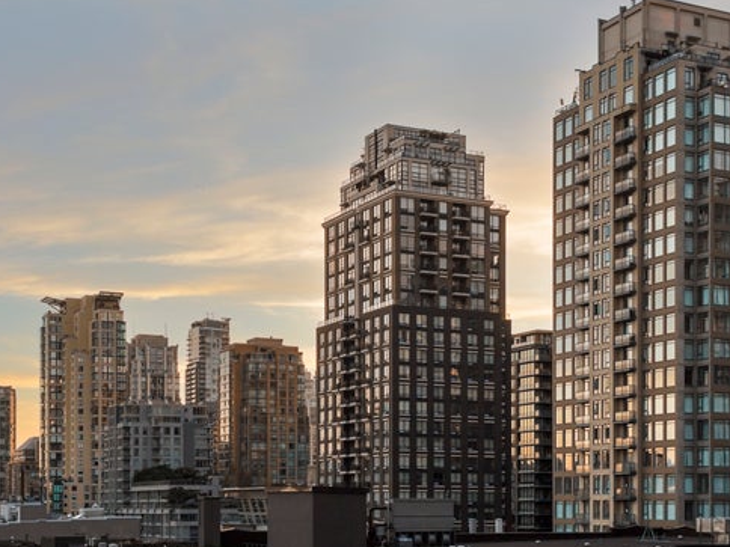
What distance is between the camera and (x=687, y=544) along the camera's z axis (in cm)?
7819

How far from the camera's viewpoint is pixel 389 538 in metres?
79.5

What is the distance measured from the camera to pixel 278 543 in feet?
233

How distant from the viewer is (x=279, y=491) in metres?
71.8

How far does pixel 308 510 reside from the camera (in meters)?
68.0

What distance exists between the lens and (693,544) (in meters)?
77.6

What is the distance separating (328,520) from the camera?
67738 mm

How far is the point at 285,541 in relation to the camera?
70.2m
